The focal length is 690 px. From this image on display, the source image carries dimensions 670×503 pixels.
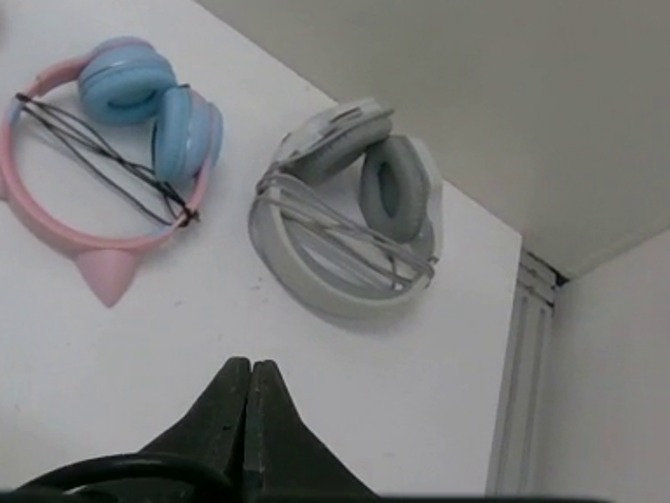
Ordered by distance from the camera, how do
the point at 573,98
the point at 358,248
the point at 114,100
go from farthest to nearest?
the point at 573,98 > the point at 358,248 > the point at 114,100

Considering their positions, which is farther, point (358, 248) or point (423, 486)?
point (358, 248)

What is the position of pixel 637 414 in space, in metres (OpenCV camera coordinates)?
(0.305, 0.166, 0.710)

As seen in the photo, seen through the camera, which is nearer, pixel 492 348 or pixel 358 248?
pixel 358 248

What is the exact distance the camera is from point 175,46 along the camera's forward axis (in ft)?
2.379

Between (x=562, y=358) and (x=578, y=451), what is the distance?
13.7 cm

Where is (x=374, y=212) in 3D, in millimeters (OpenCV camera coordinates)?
(41, -41, 742)

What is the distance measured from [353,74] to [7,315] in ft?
1.546

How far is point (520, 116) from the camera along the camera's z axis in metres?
0.780

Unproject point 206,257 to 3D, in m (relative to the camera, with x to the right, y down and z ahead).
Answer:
(-0.118, 0.006, 0.621)

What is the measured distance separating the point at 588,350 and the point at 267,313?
0.413 metres

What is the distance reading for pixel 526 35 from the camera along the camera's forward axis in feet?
2.337

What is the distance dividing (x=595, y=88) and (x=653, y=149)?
10.1 centimetres

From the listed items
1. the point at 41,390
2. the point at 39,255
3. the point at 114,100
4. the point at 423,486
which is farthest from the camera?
the point at 423,486

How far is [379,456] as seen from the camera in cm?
62.2

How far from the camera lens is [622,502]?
2.179ft

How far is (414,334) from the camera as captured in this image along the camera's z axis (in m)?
0.719

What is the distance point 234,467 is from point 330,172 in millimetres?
618

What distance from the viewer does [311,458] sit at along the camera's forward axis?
0.089m

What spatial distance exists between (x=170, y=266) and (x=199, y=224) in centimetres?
5.8

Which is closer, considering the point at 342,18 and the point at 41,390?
the point at 41,390

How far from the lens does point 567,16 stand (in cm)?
68.7

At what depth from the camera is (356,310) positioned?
2.145 ft
